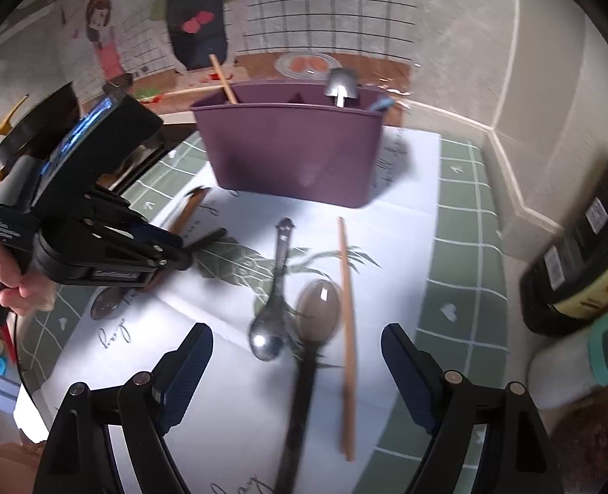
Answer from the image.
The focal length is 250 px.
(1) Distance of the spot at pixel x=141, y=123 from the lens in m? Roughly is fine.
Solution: 0.09
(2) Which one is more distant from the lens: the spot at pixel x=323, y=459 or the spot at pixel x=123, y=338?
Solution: spot at pixel x=123, y=338
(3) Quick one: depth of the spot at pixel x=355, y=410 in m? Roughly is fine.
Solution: 0.14
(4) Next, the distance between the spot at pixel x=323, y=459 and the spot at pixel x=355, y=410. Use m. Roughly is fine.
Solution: 0.04
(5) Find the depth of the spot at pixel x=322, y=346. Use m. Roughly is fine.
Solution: 0.17
